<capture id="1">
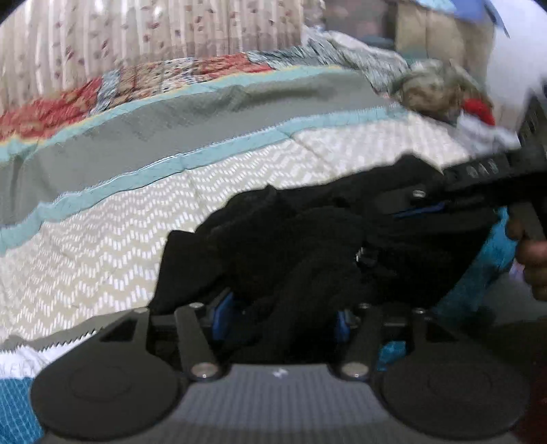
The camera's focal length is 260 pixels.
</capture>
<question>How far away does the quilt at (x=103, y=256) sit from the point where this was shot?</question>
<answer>About 272 mm.</answer>
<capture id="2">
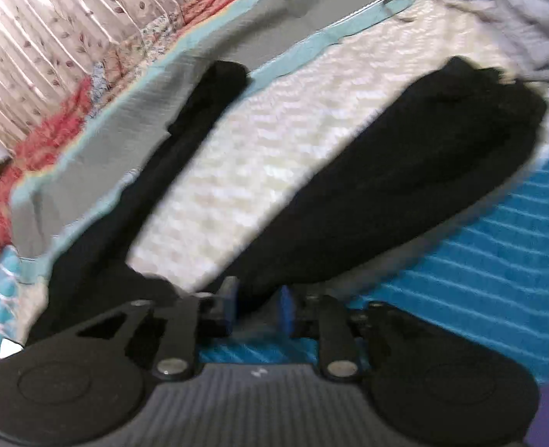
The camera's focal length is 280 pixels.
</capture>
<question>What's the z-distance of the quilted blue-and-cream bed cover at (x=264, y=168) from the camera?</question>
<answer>About 280 mm.</answer>
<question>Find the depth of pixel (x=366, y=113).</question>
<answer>About 241 mm.</answer>
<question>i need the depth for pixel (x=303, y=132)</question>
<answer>About 275 mm.</answer>
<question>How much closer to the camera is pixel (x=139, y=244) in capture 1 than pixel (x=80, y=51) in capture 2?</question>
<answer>664 mm.</answer>
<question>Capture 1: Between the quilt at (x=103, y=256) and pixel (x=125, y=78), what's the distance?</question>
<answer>About 898 mm.</answer>
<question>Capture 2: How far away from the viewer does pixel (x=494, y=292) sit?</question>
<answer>About 121 mm.</answer>
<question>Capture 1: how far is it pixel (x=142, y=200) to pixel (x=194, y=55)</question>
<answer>About 1156 mm.</answer>
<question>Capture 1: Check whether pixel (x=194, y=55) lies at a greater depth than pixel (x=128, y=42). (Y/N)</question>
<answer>Y.</answer>
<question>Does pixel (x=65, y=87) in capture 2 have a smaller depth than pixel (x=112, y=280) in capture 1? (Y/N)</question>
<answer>N.</answer>
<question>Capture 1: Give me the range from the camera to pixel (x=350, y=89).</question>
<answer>About 734 mm.</answer>
